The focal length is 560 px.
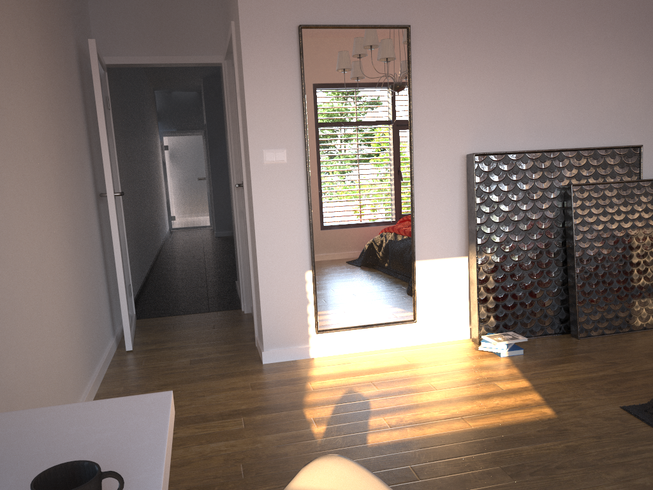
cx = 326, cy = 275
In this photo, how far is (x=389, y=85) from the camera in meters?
3.44

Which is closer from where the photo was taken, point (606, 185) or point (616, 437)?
point (616, 437)

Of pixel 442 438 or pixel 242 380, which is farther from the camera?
pixel 242 380

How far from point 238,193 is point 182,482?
2862 mm

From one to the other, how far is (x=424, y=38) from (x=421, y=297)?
5.32 ft

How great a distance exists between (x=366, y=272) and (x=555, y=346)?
130 centimetres

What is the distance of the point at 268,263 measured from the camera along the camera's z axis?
3.48m

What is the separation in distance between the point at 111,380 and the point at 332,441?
5.27 ft

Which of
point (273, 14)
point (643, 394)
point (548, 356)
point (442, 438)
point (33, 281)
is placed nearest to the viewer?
point (33, 281)

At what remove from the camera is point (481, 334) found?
3.73 metres

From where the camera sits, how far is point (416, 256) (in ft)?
12.1

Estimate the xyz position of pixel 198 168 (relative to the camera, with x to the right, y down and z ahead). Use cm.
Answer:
(-278, -235, 1229)

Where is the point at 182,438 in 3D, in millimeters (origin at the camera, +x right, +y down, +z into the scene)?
(-668, 752, 2625)

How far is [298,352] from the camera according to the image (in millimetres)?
3611

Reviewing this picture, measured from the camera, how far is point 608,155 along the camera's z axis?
3783 millimetres

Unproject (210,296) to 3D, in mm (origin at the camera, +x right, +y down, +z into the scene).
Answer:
(-1150, 206, 5578)

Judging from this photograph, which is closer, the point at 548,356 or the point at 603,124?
the point at 548,356

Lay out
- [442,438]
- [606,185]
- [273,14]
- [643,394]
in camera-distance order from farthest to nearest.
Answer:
1. [606,185]
2. [273,14]
3. [643,394]
4. [442,438]

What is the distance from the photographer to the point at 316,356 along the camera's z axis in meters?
3.64

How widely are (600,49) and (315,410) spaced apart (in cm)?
299

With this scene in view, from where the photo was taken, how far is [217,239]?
34.0ft

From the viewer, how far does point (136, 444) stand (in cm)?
96

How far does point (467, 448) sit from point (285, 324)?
1521mm
